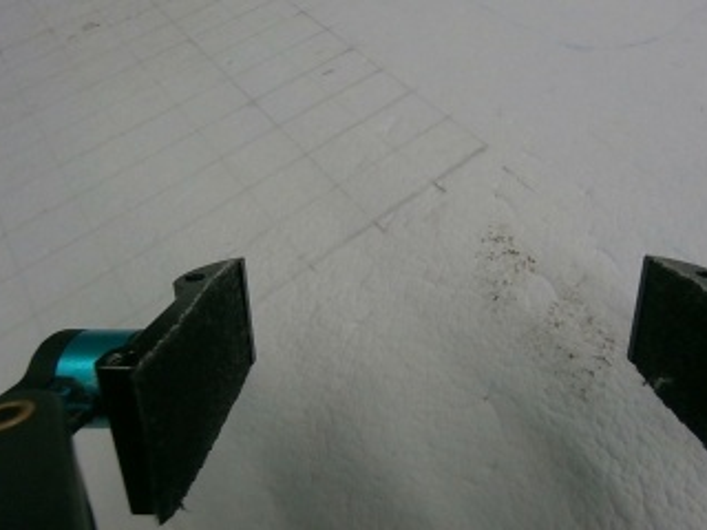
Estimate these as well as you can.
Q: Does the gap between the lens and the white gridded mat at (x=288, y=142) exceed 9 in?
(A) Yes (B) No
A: (B)
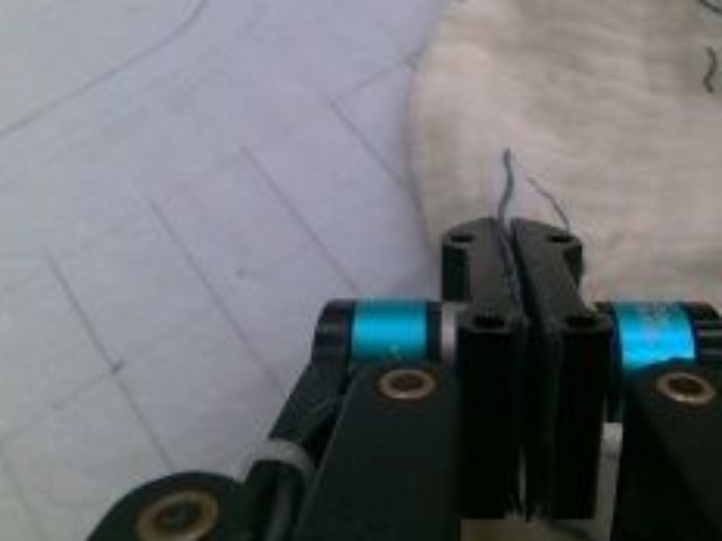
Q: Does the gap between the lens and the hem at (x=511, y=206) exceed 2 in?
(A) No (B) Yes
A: (B)
